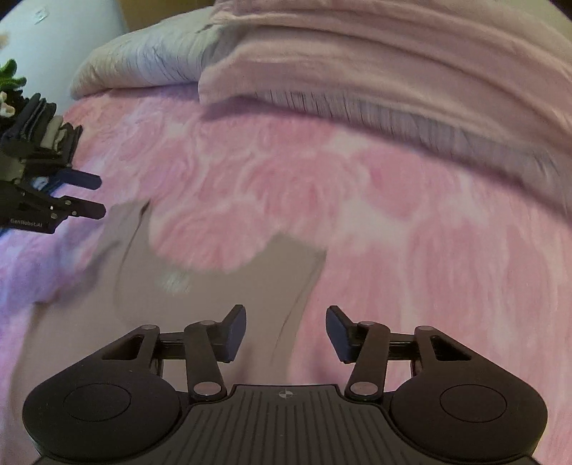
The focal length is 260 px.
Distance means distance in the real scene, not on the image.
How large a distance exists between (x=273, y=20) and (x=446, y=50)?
23.5 cm

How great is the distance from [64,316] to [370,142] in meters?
0.443

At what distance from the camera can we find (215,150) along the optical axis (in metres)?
0.345

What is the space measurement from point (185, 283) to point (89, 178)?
187 mm

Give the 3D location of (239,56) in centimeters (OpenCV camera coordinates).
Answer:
(-6.1, -26.6, 32.7)

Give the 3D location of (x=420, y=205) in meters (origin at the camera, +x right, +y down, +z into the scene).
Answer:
(0.159, -0.034, 0.271)

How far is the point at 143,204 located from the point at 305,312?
23.5 centimetres

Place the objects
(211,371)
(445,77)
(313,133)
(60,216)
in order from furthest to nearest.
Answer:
(313,133), (445,77), (60,216), (211,371)

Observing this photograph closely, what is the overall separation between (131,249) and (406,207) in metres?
0.311

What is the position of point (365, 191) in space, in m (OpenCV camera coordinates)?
(0.096, -0.049, 0.286)

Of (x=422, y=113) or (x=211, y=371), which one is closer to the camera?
(x=211, y=371)

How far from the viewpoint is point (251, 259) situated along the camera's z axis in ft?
0.821

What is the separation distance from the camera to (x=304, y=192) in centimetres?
29.1

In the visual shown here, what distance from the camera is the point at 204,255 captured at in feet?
0.839

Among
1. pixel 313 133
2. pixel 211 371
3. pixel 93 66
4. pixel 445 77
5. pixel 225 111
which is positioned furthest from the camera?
pixel 93 66

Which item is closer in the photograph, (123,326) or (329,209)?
(123,326)

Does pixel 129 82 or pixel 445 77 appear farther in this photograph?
pixel 129 82

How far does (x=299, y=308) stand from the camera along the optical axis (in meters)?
0.221

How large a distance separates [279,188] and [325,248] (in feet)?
0.298

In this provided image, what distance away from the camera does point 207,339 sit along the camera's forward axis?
0.078m

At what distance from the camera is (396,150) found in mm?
319

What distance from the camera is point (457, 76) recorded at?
0.231 metres

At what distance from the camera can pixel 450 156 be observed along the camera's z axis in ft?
1.012
